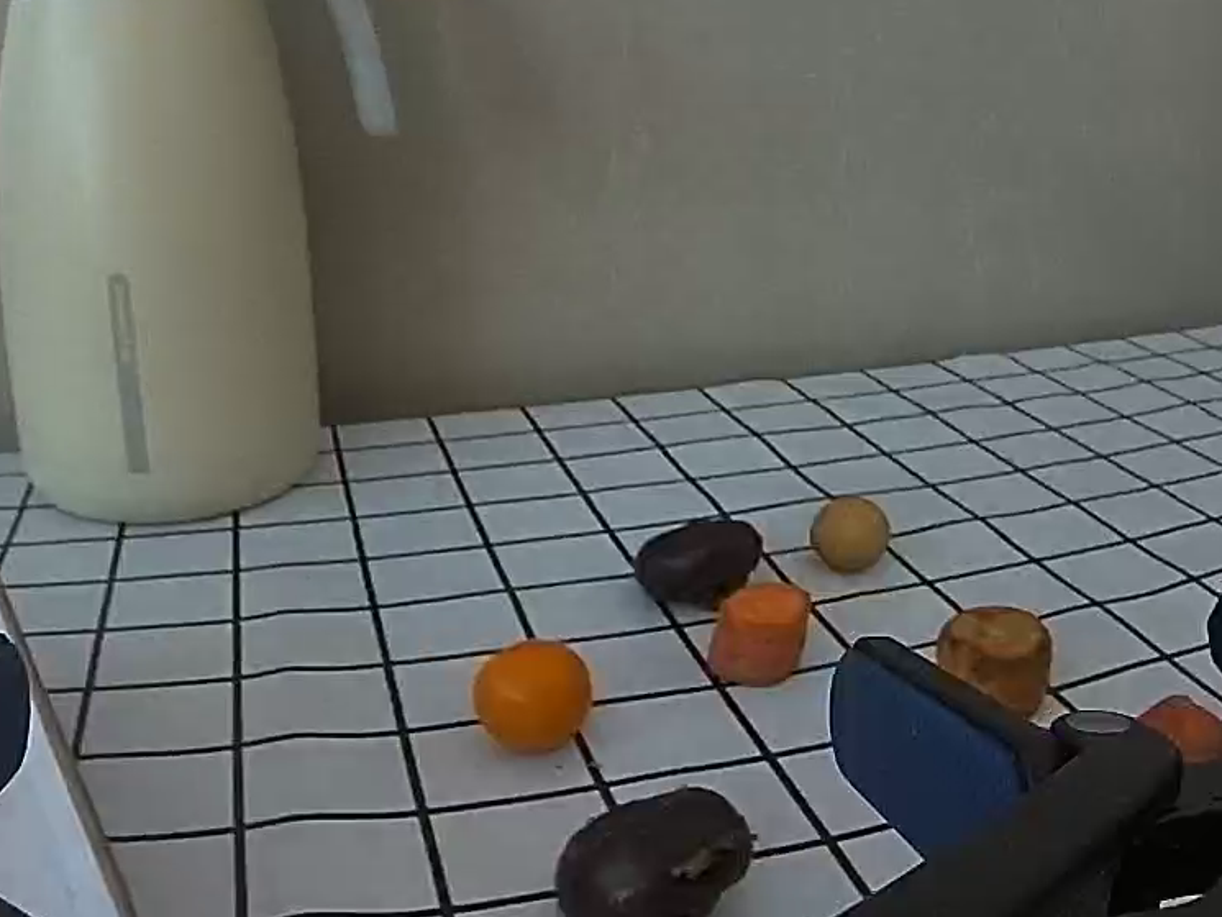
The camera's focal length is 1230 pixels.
Which direction on screen, down or up, brings the dark fruit at [640, 871] to the small orange at [530, 694]?
up
Given a maximum jaw aperture of 2 inches, is the small orange at [530, 694] narrow enough to be grasped between the jaws? Yes or no?
Yes.
